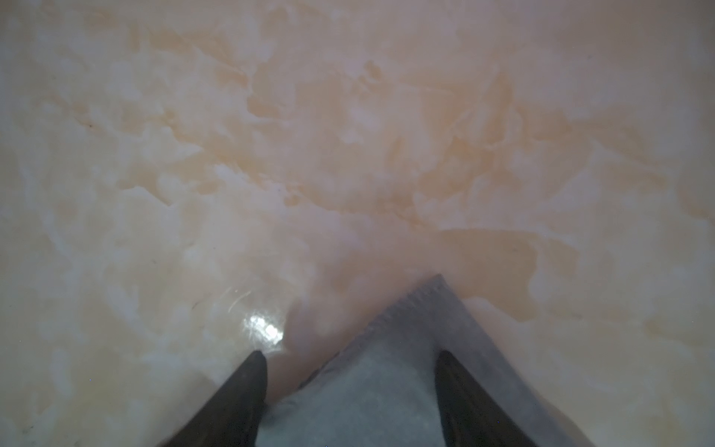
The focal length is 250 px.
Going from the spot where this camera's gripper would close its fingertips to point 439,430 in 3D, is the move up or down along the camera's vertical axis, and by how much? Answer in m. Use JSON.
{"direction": "down", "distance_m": 0.024}

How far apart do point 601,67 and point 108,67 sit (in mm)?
189

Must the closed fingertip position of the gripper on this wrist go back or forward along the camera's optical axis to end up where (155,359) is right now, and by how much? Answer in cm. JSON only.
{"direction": "forward", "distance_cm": 2.5}

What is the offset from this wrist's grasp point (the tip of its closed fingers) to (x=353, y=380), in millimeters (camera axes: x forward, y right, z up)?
(5, 3, -8)

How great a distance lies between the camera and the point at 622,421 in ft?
0.292

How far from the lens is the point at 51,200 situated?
4.75 inches

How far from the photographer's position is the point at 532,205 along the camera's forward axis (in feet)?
0.286

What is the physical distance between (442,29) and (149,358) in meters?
0.181

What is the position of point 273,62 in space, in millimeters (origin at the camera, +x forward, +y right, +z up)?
(97, -29, 59)

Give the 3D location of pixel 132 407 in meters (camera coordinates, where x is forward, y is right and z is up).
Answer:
(0.125, -0.108, -0.086)

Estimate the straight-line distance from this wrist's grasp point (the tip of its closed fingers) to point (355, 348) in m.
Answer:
0.009

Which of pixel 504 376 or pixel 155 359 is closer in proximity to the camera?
pixel 504 376

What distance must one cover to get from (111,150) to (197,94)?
4.9 centimetres

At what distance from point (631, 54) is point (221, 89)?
0.467ft

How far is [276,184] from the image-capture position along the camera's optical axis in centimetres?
10.2

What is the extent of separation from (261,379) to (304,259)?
0.140 ft

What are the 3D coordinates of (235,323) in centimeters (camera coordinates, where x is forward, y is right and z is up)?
(11.1, -5.0, -4.1)

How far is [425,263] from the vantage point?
0.311 ft

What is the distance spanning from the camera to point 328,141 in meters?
0.097

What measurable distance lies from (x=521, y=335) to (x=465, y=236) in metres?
0.040

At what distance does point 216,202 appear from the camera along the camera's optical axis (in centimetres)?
10.7

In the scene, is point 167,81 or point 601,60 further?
point 167,81

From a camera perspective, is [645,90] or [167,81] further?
[167,81]

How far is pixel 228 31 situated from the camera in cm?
9.9

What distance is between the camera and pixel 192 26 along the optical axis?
0.101m
